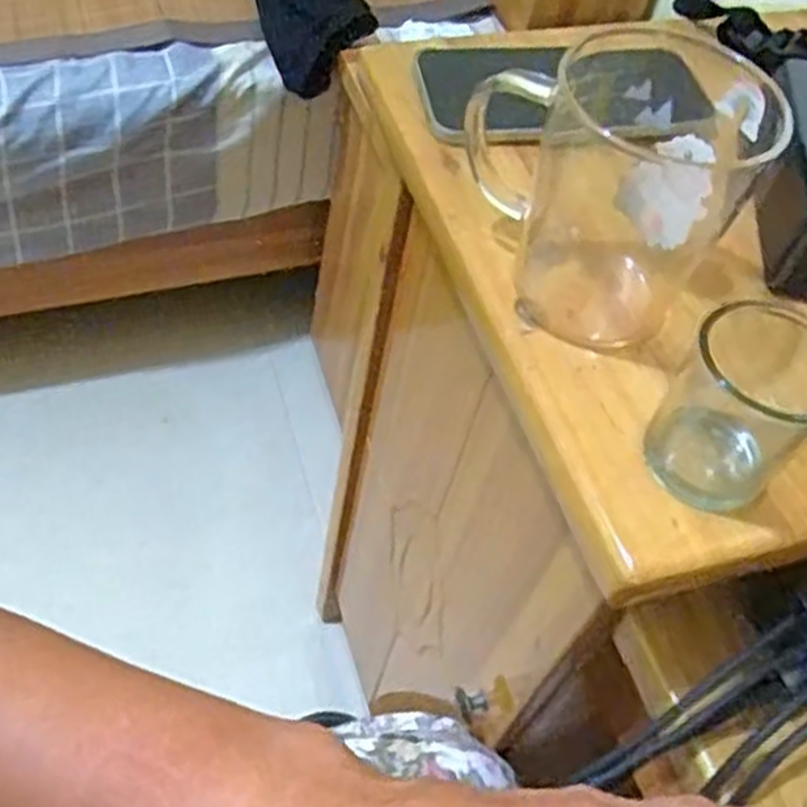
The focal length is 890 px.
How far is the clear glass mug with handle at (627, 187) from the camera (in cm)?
38.9
